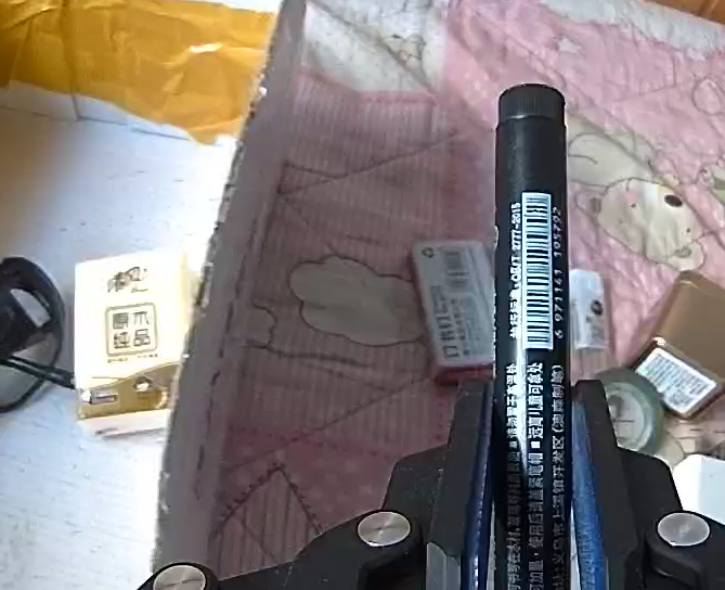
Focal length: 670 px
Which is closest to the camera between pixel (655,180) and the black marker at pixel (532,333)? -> The black marker at pixel (532,333).
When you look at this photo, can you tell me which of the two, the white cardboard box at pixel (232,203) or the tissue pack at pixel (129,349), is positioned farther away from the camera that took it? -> The tissue pack.
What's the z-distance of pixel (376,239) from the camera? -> 34.1 cm.
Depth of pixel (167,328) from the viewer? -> 26.7 cm.
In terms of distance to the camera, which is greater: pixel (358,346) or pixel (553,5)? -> Pixel (553,5).
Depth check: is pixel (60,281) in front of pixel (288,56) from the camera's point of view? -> Nope.
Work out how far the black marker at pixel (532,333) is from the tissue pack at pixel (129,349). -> 19.4 cm.
